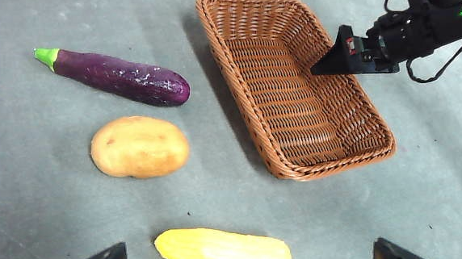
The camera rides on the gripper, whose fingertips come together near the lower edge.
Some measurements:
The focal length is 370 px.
* **tool-frame planar fingertip move to the eggplant at (147, 84) (m):** 0.119 to the left, 0.026 up
* **side offset from the jaws to the potato at (138, 147) (m):** 0.108 to the left
* **fingertip distance (the basket at (316, 127)) (m):** 0.416
* **end effector to the eggplant at (147, 84) axial (m):** 0.314
